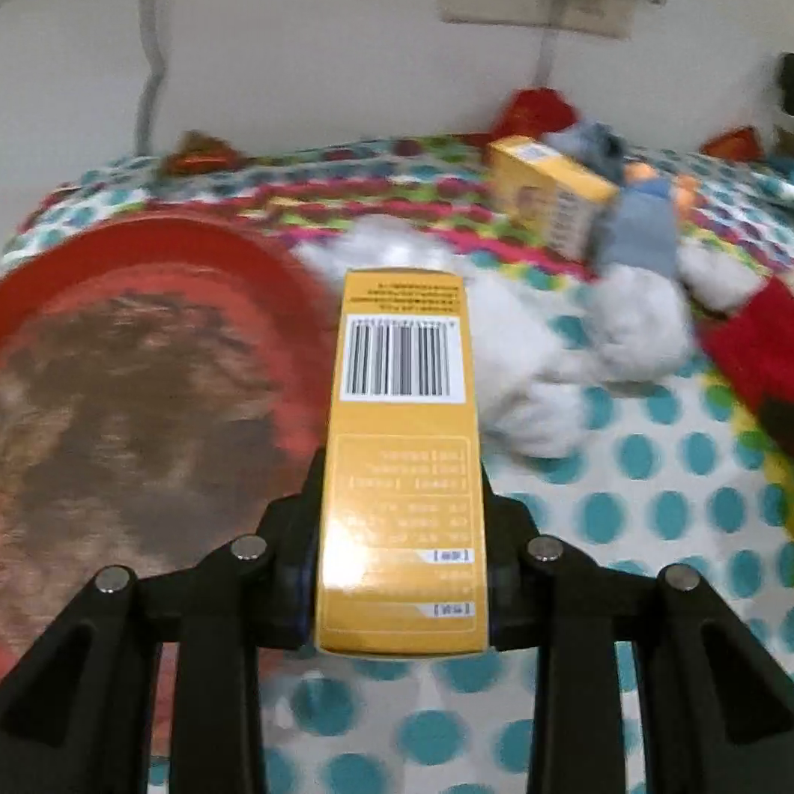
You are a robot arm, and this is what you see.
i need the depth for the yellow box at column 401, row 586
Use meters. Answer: Approx. 0.071 m
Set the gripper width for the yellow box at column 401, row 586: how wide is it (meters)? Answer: Approx. 0.029 m
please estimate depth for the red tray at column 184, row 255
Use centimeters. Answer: Approx. 28.7 cm
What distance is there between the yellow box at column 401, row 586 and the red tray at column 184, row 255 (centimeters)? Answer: Approx. 27.8 cm
